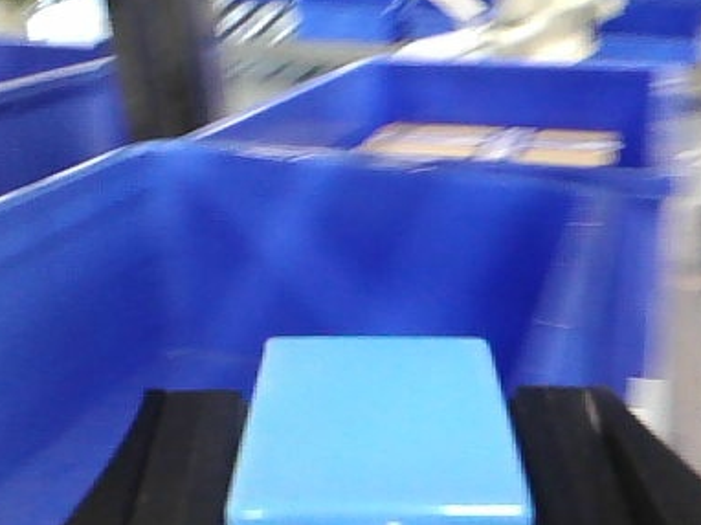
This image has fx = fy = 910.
> What is the distance between the camera and the spot at (133, 2)? (in cm)
86.9 centimeters
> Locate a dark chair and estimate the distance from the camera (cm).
no dark chair in view
> Can you tell how far the spot at (426, 111) is from the camera? (in cm)
101.9 centimeters
> Please tell me whether the light-blue block at pixel (377, 469) or the spot at (35, 241) is farther from the camera.
the spot at (35, 241)
